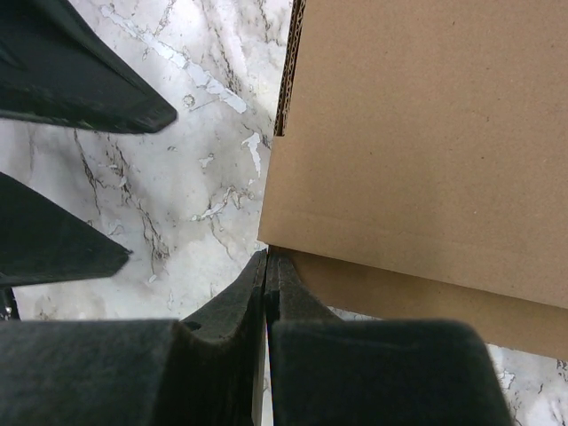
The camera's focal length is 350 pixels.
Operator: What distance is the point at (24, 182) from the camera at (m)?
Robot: ~0.203 metres
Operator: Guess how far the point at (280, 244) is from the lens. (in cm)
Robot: ~13.0 centimetres
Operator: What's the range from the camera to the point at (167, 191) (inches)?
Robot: ~7.1 inches
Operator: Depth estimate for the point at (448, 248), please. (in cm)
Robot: ~11.6 centimetres
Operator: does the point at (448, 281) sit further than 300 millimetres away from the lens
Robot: nope
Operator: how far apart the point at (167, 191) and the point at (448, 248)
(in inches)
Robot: ~5.3 inches
